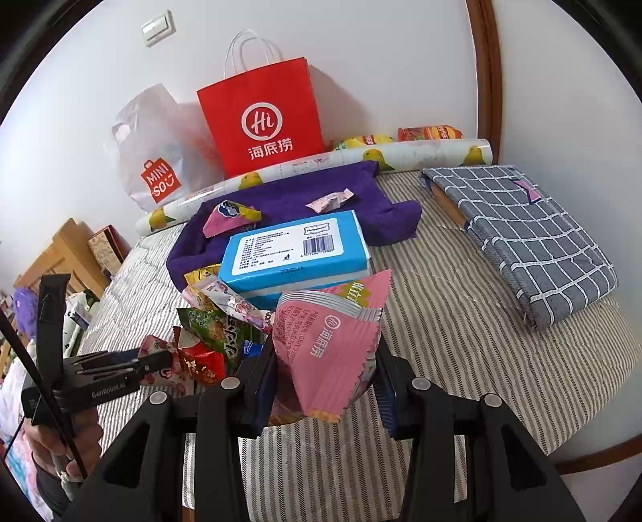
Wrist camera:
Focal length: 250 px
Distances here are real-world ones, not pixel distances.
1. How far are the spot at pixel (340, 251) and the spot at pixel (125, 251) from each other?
92.9 cm
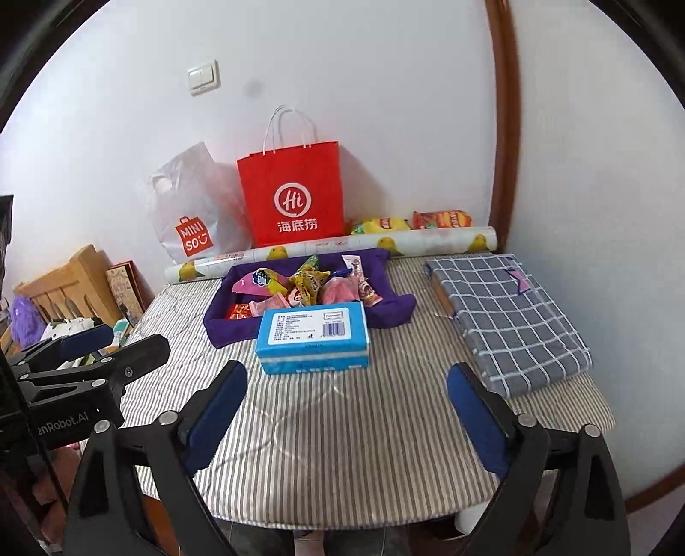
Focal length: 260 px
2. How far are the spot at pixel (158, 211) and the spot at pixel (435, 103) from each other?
75.5 cm
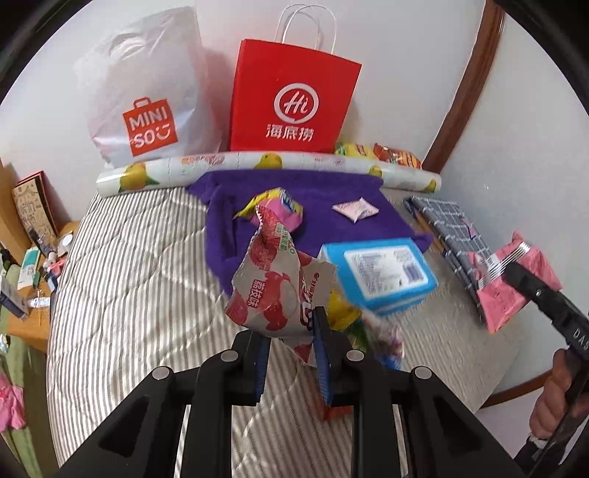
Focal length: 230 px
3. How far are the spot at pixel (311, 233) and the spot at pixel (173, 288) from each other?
21.4 cm
